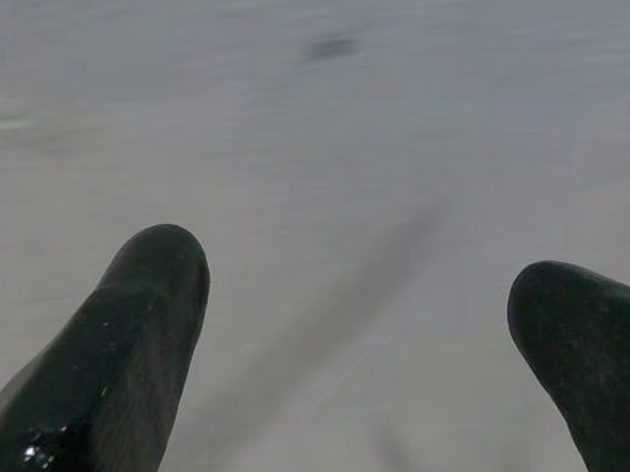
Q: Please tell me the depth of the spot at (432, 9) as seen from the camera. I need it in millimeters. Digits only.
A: 158
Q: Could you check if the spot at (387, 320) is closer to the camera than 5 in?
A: nope
